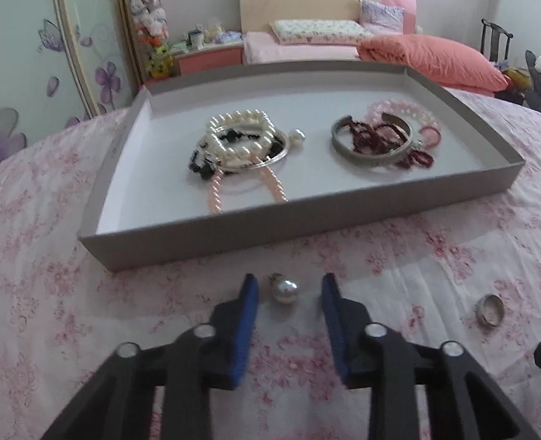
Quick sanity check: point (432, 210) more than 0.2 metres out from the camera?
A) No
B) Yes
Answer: A)
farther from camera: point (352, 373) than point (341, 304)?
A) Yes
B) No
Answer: B)
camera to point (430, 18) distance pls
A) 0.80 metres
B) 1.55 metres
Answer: B)
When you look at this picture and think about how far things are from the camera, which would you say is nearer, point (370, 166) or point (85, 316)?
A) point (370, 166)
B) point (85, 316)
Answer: B)
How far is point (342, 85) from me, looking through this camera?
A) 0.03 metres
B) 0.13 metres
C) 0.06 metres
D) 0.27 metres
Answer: D)
